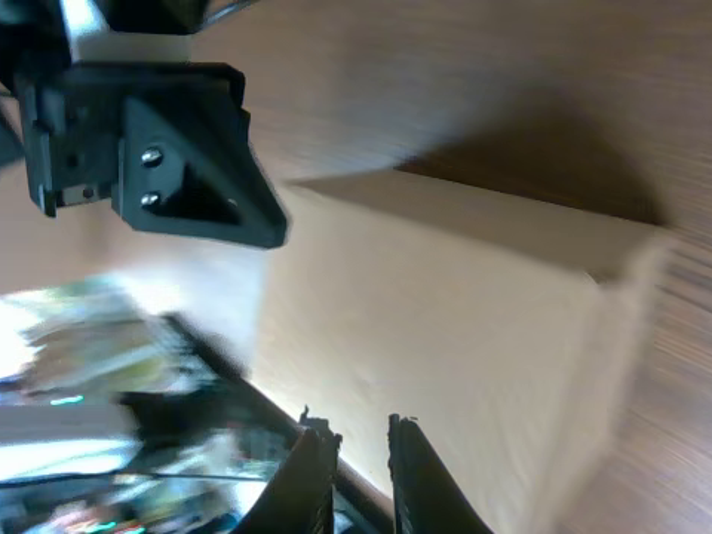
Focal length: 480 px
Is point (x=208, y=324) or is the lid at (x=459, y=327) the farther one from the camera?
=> point (x=208, y=324)
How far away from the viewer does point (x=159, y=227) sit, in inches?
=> 8.7
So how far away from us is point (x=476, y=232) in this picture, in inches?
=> 8.6
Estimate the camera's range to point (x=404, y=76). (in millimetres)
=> 331
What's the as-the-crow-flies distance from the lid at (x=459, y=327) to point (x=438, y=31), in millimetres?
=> 198
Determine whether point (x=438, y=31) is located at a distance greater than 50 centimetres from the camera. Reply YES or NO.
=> NO
